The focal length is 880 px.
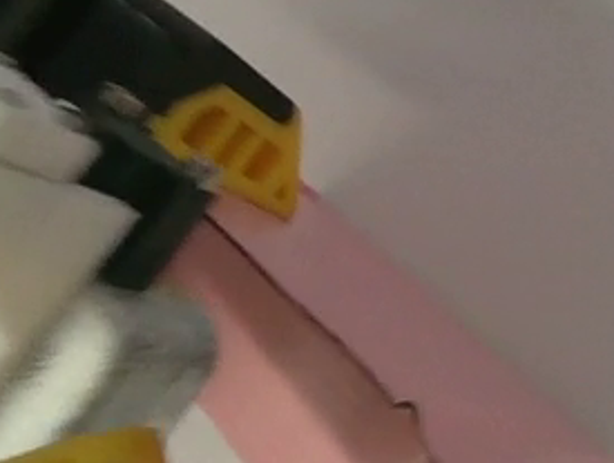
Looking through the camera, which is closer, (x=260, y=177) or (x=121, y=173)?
(x=121, y=173)

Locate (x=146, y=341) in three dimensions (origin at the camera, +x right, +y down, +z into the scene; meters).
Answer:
(-0.021, 0.014, 0.124)

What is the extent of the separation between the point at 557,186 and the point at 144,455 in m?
0.21

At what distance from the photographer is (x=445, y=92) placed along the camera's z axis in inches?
12.21

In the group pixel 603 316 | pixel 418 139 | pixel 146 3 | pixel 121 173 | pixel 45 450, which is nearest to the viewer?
pixel 45 450

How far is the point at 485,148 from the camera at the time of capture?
0.29 m

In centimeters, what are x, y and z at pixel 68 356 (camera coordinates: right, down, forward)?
(-2.9, 1.5, 11.7)

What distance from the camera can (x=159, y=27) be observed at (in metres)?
0.17

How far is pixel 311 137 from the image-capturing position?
0.33 metres

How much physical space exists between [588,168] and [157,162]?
0.19 m

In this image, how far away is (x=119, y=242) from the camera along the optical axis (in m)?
0.12

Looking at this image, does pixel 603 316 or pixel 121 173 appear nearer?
pixel 121 173

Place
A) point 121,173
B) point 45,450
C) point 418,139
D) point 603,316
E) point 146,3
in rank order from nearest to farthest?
1. point 45,450
2. point 121,173
3. point 146,3
4. point 603,316
5. point 418,139

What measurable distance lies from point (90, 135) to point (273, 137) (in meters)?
0.09

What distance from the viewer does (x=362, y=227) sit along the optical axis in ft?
1.01

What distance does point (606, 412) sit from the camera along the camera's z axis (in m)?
0.25

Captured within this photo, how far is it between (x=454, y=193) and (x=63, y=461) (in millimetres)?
221

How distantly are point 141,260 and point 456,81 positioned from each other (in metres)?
0.21

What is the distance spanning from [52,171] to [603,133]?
209 millimetres

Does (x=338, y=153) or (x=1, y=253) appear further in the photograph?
(x=338, y=153)

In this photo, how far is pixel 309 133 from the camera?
0.33 metres

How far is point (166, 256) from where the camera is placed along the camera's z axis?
0.12 metres

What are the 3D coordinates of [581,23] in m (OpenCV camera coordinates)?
(0.096, -0.073, 0.292)
